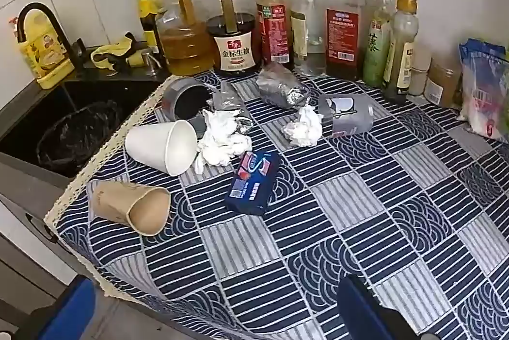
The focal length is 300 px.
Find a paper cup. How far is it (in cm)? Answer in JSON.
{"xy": [167, 148], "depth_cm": 39.9}
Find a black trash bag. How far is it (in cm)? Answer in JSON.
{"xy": [75, 137], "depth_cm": 77.9}
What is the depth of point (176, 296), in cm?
33.9
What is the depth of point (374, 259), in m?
0.32
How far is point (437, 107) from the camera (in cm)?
43.1
